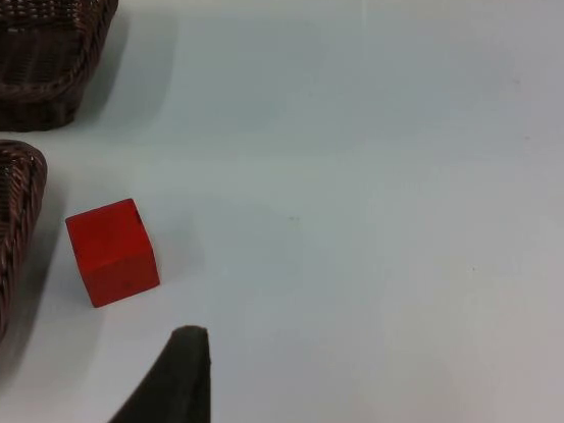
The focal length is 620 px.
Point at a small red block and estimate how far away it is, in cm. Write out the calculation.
Pixel: (109, 239)
Edges: (98, 208), (127, 295)
Span in the image = √((127 - 98)² + (295 - 208)²) = 92 px
Physical span ≈ 6.5 cm
Distance from the camera = focal length · physical span / span in the image = 620 · 6.5 / 92 = 43.8 cm
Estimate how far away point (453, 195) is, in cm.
49.3
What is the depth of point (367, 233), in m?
0.47
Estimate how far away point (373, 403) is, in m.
0.39
